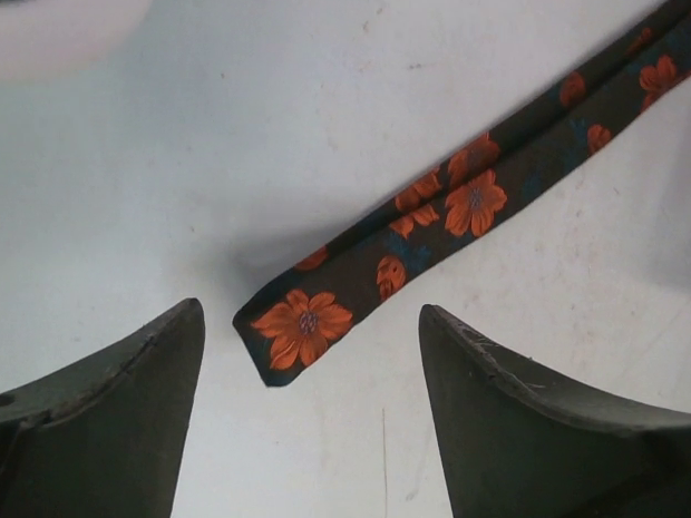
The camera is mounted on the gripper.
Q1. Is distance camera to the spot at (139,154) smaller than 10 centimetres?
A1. no

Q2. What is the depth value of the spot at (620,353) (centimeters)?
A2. 35.6 centimetres

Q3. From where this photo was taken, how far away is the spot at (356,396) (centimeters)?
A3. 26.6 centimetres

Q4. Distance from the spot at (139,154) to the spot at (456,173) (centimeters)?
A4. 16.8 centimetres

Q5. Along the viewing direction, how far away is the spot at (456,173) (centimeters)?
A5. 27.4 centimetres

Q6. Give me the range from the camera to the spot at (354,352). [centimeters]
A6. 26.2 centimetres

